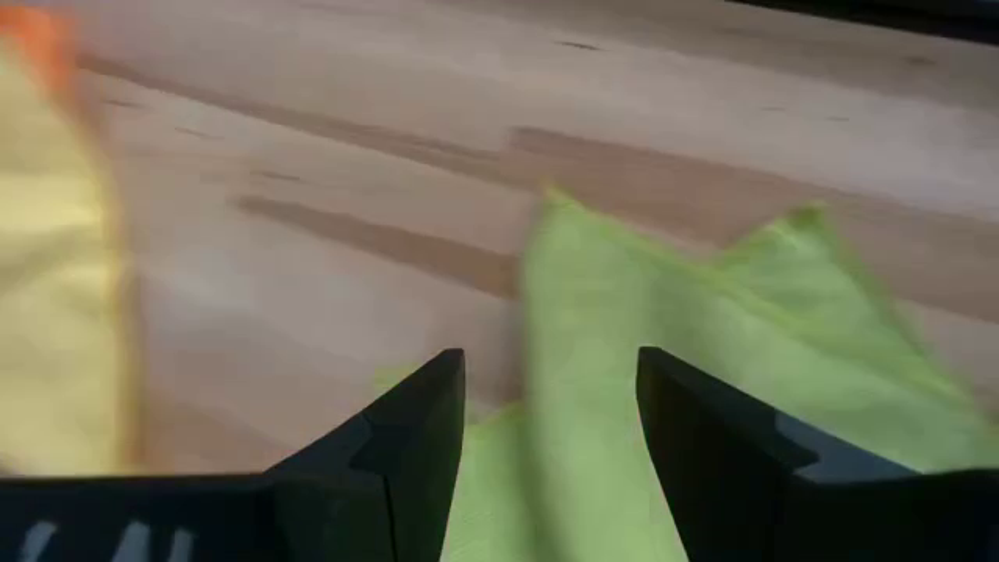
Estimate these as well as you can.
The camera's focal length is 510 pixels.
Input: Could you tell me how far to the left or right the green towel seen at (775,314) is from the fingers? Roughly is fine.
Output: Approximately 81 mm right.
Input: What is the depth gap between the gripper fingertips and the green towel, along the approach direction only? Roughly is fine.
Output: 63 mm.
